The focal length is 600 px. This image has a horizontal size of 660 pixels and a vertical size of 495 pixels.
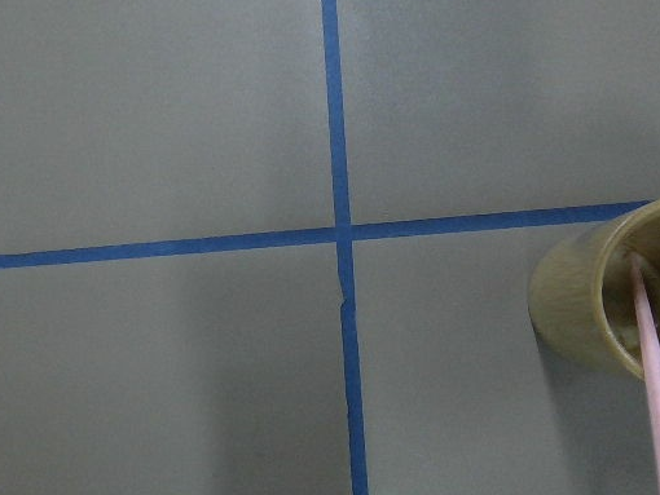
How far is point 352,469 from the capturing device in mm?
376

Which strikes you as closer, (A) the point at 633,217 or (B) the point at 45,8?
(A) the point at 633,217

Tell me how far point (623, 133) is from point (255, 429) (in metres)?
0.296

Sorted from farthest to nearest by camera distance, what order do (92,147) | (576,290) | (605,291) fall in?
(92,147), (605,291), (576,290)

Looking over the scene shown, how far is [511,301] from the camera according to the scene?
0.372 metres

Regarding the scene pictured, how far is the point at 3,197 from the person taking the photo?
41.9 centimetres

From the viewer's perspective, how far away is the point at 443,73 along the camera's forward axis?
0.388 m

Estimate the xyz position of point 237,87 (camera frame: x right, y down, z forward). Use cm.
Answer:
(-6.3, -10.9, 40.4)

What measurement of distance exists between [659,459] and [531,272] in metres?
0.183

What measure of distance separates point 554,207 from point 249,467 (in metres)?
0.254

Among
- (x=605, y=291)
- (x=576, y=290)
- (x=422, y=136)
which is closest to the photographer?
(x=576, y=290)

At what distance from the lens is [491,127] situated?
38.2 cm

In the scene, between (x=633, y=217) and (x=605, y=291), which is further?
(x=605, y=291)

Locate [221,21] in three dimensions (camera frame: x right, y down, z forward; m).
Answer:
(-0.074, -0.155, 0.409)

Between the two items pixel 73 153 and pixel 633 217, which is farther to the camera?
pixel 73 153

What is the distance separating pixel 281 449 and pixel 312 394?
0.040 m

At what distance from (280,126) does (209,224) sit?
0.266ft

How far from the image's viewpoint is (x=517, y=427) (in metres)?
0.367

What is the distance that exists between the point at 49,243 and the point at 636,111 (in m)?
0.394

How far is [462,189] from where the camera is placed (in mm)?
381

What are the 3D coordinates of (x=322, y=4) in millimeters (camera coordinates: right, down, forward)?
(-5, -163, 401)

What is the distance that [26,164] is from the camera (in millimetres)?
419

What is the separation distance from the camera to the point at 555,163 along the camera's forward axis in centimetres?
37.5
